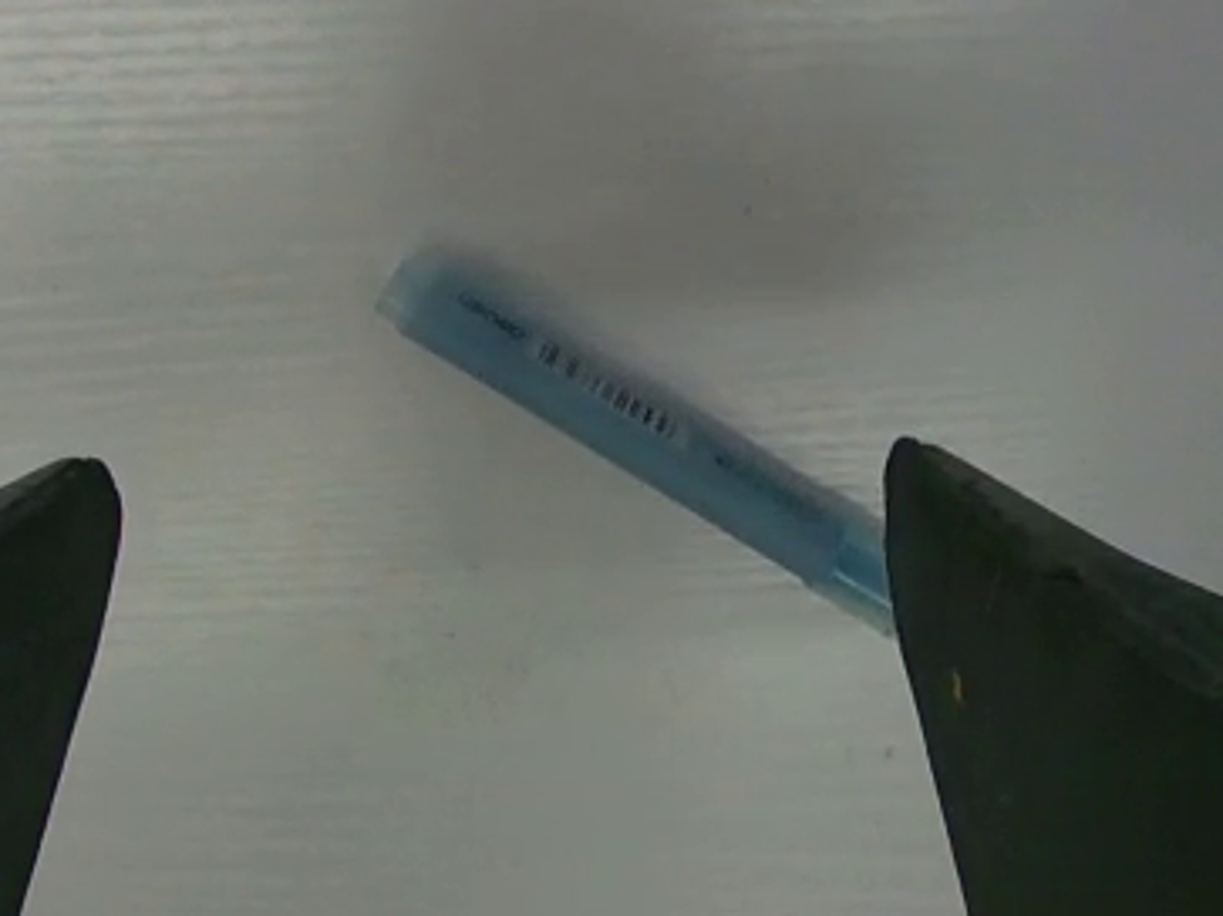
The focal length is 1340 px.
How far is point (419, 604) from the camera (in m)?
0.230
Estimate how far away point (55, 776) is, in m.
0.130
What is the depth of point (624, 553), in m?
0.224
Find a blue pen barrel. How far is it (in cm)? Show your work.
Position in the image: (449, 304)
Endpoints: (629, 471), (675, 396)
Span in the image = √((675 − 629)² + (471 − 396)²) = 88 px
Actual span ≈ 1.4 cm
Depth = focal length × actual span / span in the image = 1340 × 1.4 / 88 = 21.3 cm
